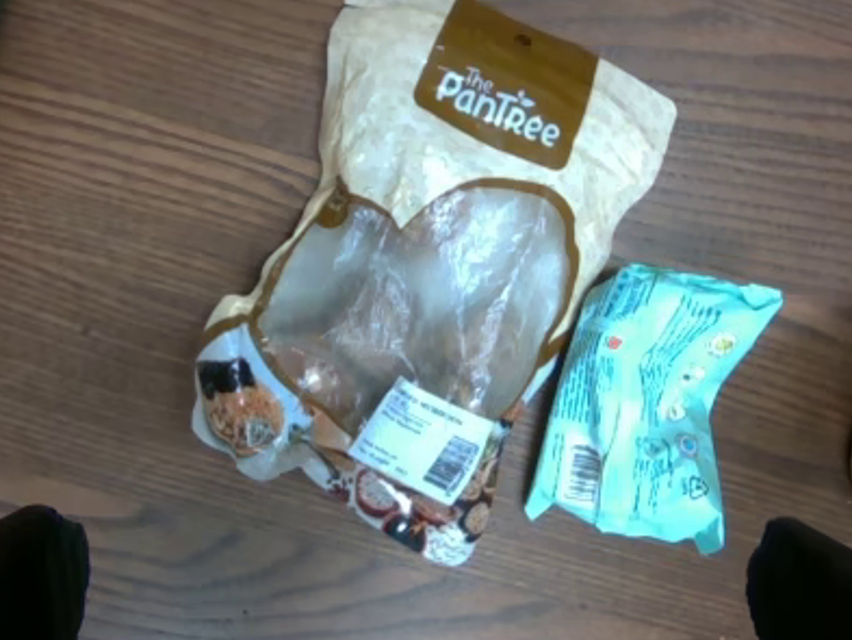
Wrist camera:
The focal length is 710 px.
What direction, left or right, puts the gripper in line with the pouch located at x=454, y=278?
Right, I think.

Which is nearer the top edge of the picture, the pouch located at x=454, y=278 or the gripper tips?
The pouch located at x=454, y=278 is closer to the top edge than the gripper tips.

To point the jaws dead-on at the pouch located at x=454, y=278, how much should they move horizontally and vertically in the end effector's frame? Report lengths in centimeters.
Move the gripper 1.7 cm right and 4.4 cm down.

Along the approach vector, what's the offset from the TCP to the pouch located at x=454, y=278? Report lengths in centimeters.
Around 18.5 cm forward.

